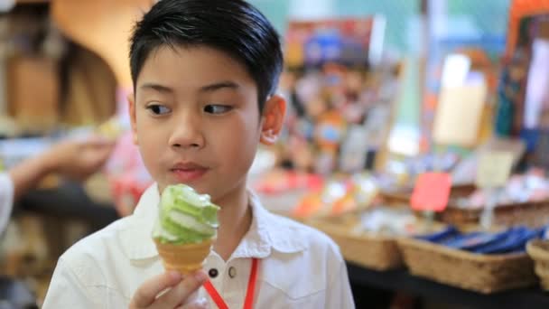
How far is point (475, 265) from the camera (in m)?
1.96
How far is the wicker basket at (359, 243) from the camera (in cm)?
226.2
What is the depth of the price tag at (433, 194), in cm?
238.1
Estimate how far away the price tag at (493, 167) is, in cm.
243.4
